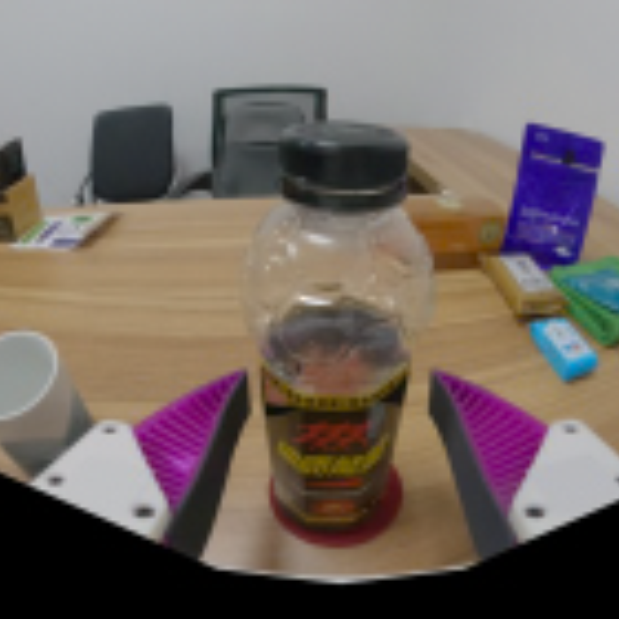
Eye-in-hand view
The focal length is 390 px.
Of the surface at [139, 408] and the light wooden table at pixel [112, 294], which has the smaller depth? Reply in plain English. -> the surface at [139, 408]
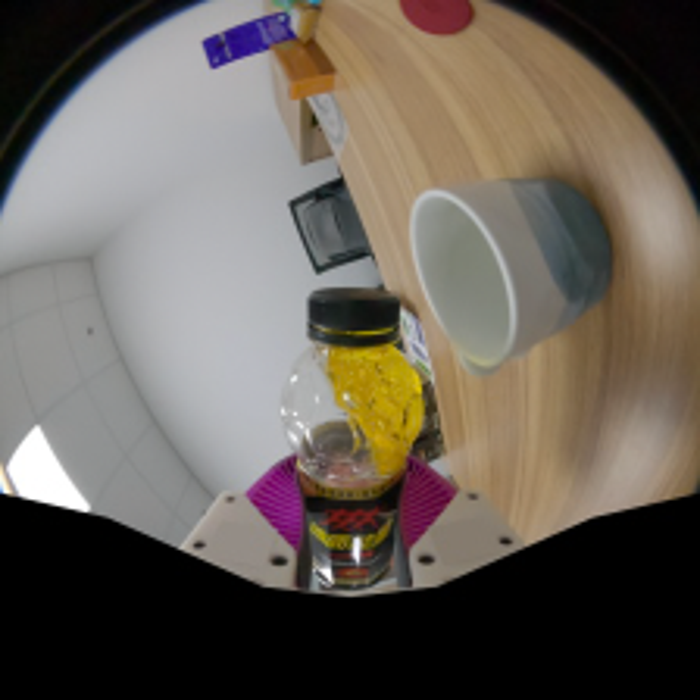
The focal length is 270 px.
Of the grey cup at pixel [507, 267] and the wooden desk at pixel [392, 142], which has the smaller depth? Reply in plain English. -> the grey cup
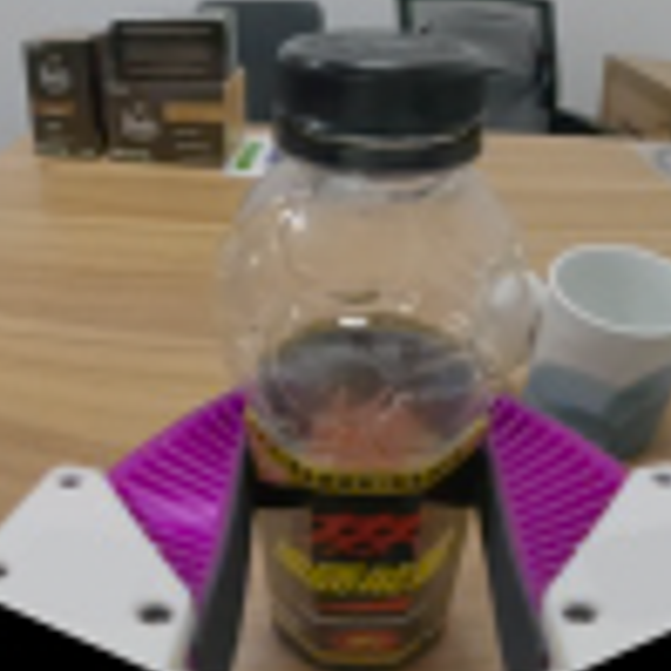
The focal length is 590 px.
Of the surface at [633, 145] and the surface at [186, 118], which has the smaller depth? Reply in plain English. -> the surface at [186, 118]
